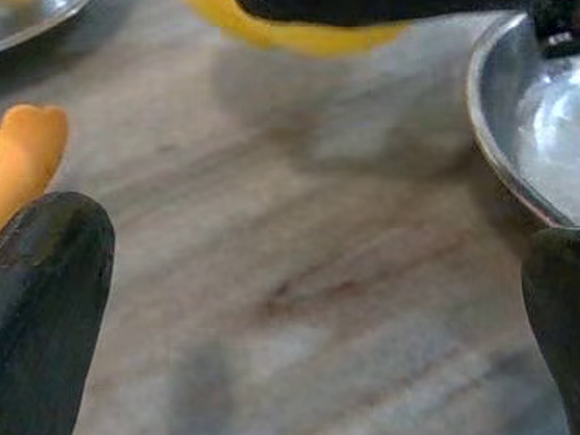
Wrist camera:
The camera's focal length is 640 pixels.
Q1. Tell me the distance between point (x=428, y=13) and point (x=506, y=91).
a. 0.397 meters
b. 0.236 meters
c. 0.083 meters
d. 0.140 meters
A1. c

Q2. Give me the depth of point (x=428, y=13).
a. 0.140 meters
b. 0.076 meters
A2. a

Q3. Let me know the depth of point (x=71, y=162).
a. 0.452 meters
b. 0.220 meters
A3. b

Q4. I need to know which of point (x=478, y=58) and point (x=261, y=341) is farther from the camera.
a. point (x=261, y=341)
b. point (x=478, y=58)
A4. b

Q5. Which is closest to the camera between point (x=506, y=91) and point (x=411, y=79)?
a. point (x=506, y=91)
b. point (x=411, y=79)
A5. a

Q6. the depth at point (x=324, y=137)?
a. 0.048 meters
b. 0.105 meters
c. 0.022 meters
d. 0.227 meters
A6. d

